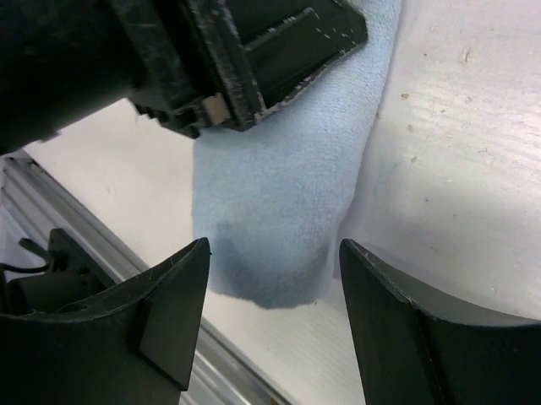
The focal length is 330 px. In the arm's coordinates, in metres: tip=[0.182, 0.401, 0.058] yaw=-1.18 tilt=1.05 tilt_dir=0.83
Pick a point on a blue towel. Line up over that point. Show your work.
Blue towel: pixel (275, 185)
Where the gripper would land: (274, 247)
Offset right in the image ~ 0.003 m
Offset up in the image ~ 0.028 m
Image right, in the arm's axes = (cos(yaw), sin(yaw)) = (cos(-1.18), sin(-1.18)) = (0.381, -0.925)
Image up, in the arm's axes = (-sin(yaw), cos(yaw)) = (0.925, 0.381)
Move = offset right * image right + offset up * image up = 0.003 * (0.381, -0.925) + 0.028 * (0.925, 0.381) = (0.027, 0.008) m
New position = tip + move = (0.182, 0.401) + (0.027, 0.008) = (0.209, 0.409) m
Distance to move = sqrt(0.027**2 + 0.008**2) = 0.028 m
Lined up to begin with (within 0.02 m)? 0.028 >= 0.02, so no
